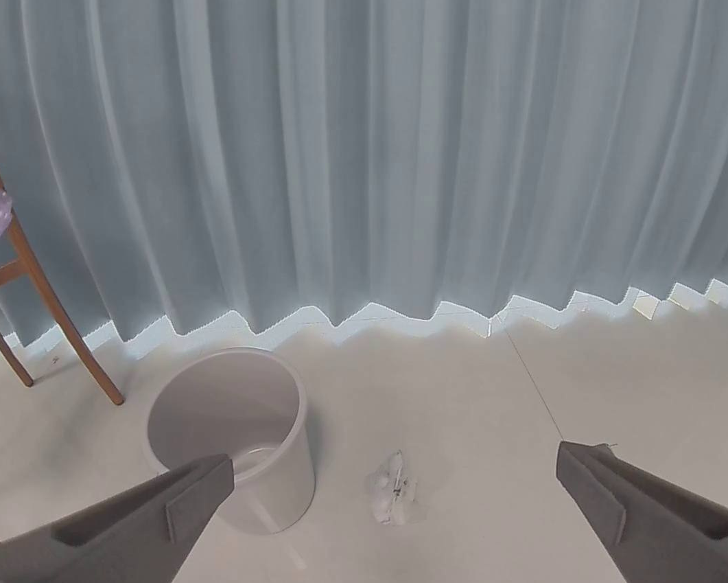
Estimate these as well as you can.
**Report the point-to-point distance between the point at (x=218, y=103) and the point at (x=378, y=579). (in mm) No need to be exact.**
825 mm

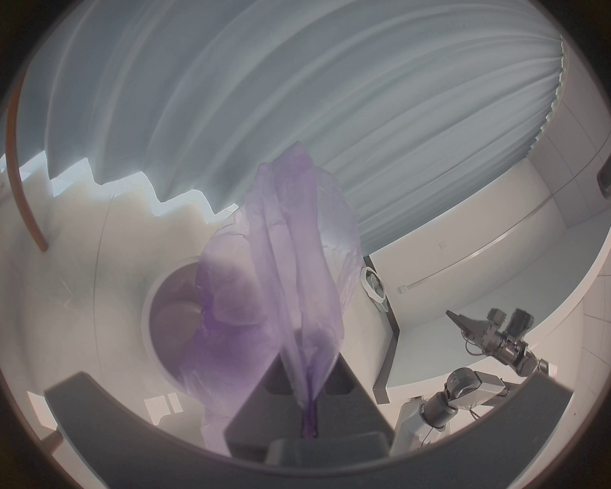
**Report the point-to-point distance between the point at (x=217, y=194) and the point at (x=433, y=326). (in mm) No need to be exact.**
2169 mm

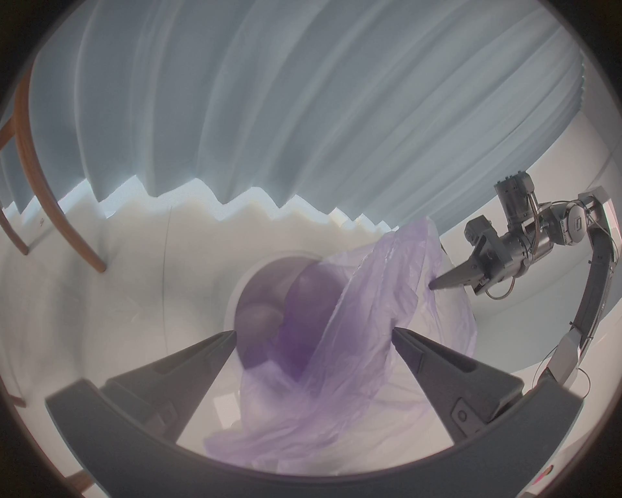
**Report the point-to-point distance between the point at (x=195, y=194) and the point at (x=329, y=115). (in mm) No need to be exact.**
468 mm

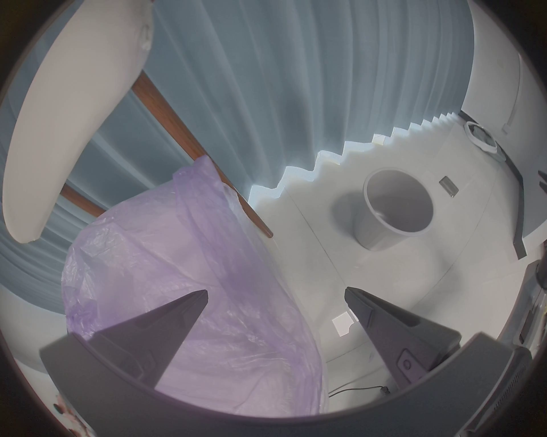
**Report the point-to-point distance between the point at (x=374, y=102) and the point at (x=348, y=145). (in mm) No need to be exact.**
298 mm

